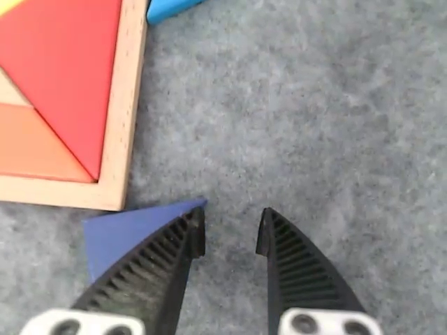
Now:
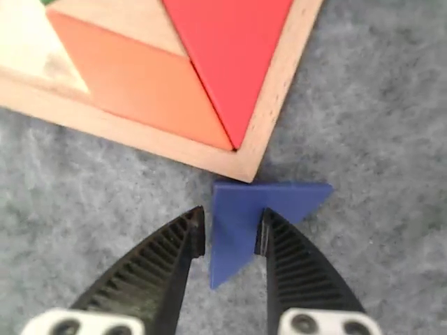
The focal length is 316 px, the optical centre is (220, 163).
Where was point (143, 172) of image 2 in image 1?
[14, 227]
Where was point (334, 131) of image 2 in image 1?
[194, 148]
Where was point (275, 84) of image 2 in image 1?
[119, 113]
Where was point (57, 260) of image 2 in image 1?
out of view
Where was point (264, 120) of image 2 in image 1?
[117, 147]
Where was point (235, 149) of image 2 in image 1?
[95, 180]
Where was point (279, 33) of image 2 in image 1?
[111, 71]
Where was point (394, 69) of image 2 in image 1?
[229, 84]
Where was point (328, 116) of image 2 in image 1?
[185, 135]
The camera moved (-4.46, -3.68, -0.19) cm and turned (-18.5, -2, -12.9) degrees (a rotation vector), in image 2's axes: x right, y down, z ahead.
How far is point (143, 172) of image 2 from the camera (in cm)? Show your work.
Same point in image 1: (14, 227)
Lens distortion: small
With the camera's turn undone = (14, 227) rotated by (18.5, 2, 12.9) degrees = (30, 79)
Parallax in x = 30 - 143 = -113 px
Pixels from centre = 30 - 220 = -190 px
Depth = (focal length × move right - pixels from centre × move ahead) / parallax = (316 × (-4.46) - (-190) × (-0.19)) / (-113) = (-1409.36 - 36.1) / (-113) = -1445.46 / (-113) = 12.8 cm
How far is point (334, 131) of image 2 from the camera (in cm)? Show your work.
Same point in image 1: (194, 148)
Lens distortion: small
With the camera's turn undone = (194, 148) rotated by (18.5, 2, 12.9) degrees = (220, 37)
Parallax in x = 220 - 334 = -114 px
Pixels from centre = 220 - 220 = 0 px
Depth = (focal length × move right - pixels from centre × move ahead) / parallax = (316 × (-4.46) - 0 × (-0.19)) / (-114) = (-1409.36 - 0) / (-114) = -1409.36 / (-114) = 12.4 cm
